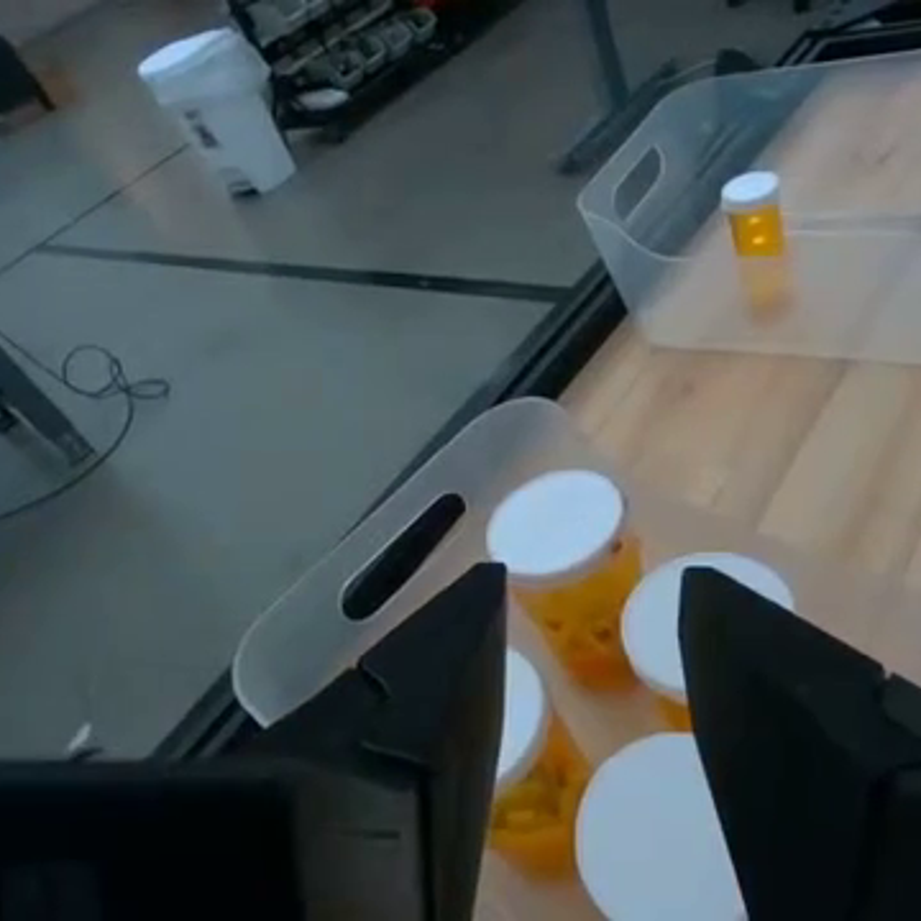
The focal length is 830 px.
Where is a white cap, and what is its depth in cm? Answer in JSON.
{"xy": [558, 520], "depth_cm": 26.7}
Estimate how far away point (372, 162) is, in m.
3.598
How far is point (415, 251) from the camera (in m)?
2.790
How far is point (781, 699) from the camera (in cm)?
7.3
